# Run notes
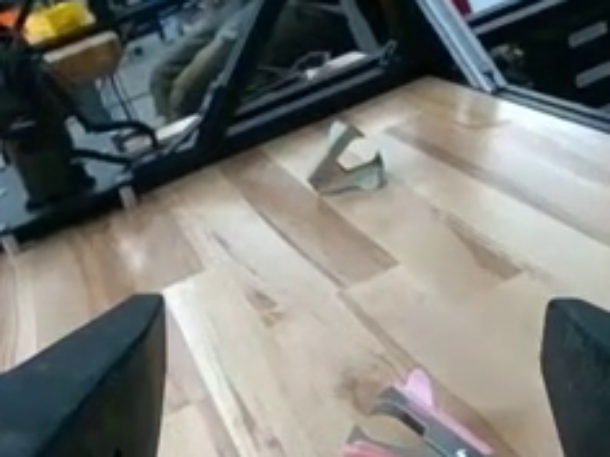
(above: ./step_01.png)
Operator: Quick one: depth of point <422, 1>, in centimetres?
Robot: 76.9
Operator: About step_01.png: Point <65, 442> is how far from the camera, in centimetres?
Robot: 7.1
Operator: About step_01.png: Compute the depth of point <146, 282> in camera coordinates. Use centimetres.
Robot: 58.8
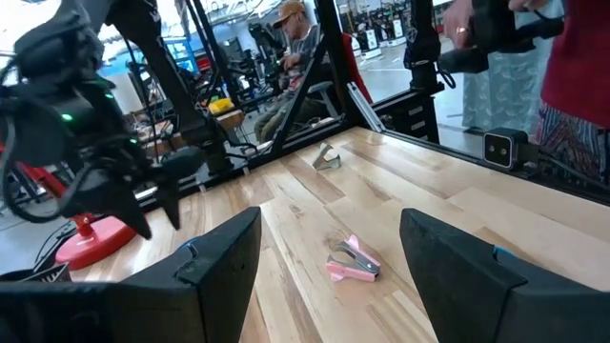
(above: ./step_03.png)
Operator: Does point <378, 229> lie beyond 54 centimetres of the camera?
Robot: Nope.
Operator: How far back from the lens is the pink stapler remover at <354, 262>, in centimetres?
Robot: 33.2
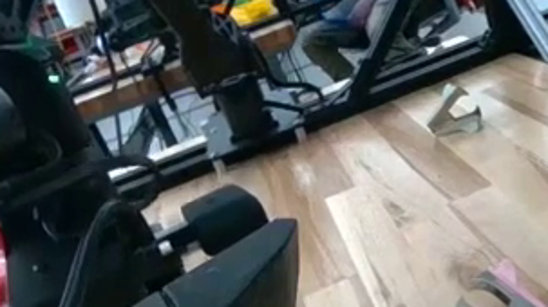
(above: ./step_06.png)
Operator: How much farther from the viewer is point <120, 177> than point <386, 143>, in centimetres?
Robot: 20.5
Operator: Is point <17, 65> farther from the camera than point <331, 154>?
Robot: Nope.
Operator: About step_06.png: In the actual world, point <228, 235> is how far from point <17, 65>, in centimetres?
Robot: 13.1
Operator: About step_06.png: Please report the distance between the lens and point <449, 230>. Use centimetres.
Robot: 43.6
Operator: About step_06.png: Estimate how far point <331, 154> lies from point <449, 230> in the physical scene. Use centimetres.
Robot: 25.8
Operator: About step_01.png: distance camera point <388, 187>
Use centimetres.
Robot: 61.3
